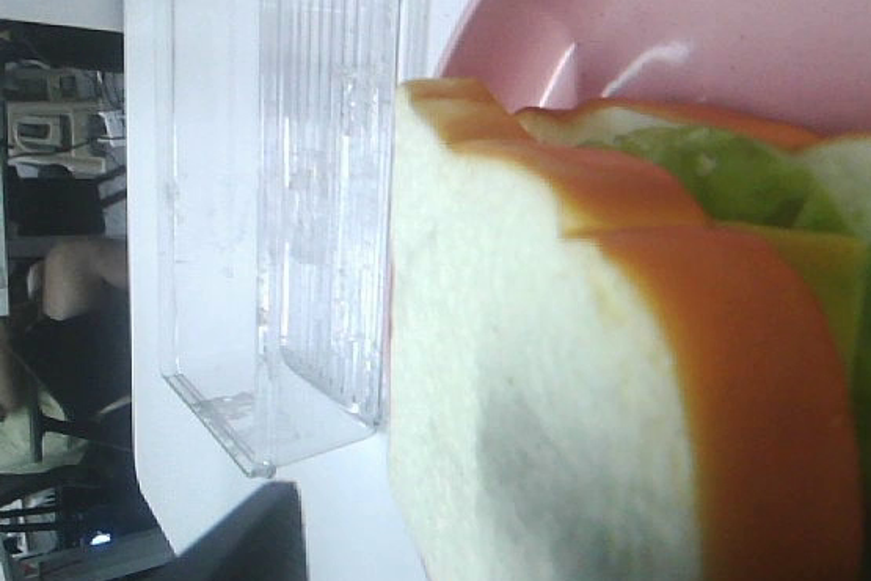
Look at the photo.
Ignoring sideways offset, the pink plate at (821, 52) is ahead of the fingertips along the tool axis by 5.1 centimeters.
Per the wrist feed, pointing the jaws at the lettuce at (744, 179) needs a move up.
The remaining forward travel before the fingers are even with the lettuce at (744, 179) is 2.9 centimeters.
